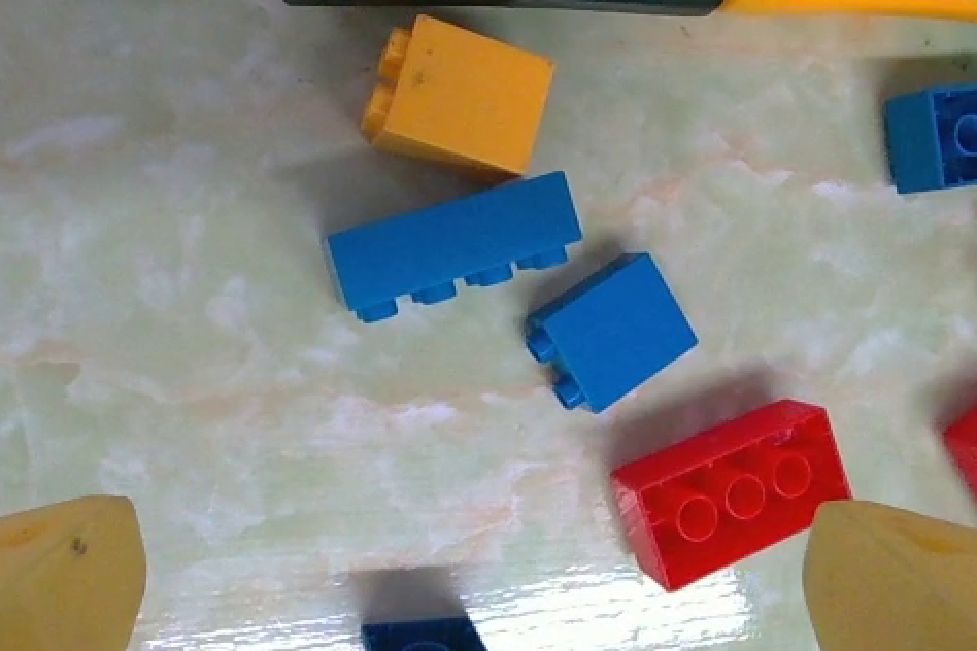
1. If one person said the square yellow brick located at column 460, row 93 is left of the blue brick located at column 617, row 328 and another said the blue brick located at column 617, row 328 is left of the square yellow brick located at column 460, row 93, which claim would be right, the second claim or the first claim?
the first claim
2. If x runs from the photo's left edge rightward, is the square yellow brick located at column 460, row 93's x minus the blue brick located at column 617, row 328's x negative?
yes
